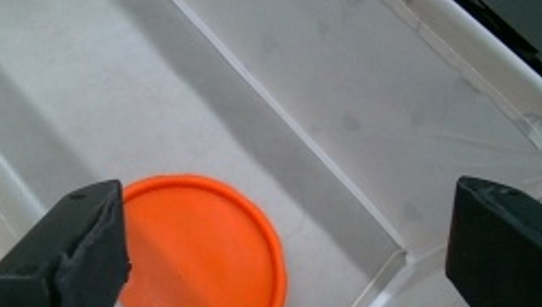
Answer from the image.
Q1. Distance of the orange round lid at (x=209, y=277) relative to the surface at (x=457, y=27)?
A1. 9 inches.

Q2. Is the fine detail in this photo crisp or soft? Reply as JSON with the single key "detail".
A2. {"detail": "soft"}

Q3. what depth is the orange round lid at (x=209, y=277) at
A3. 13 inches.

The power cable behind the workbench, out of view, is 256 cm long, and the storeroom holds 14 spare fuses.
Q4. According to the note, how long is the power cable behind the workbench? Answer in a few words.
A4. 256 cm long

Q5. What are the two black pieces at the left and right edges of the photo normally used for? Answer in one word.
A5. Gripping

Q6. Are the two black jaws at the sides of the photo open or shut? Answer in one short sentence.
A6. The jaws are open, with a wide gap between them.

